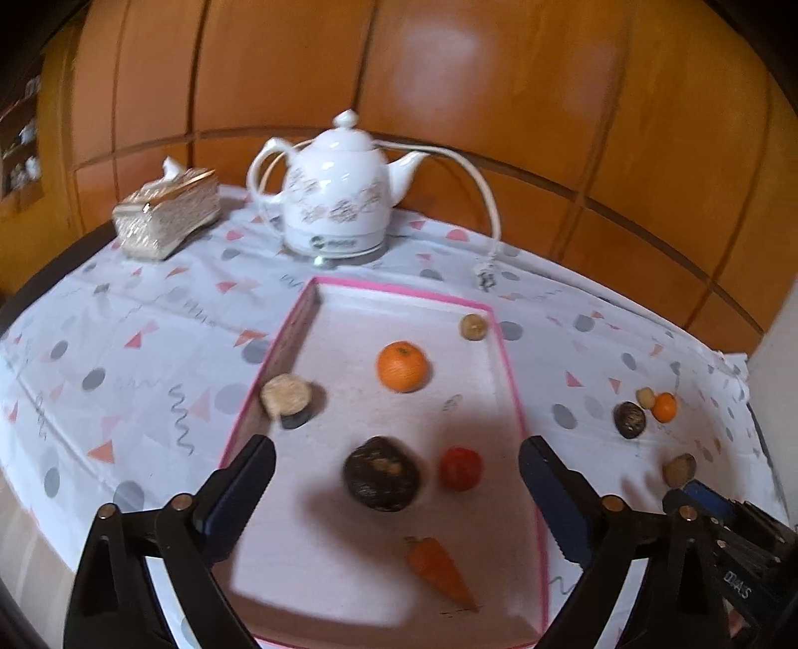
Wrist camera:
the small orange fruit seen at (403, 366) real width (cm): 4.0
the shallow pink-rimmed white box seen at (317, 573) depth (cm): 13.5
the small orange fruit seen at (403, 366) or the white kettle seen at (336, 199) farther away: white kettle
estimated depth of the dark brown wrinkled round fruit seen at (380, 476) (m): 0.162
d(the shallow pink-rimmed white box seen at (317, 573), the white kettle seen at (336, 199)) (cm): 35.4
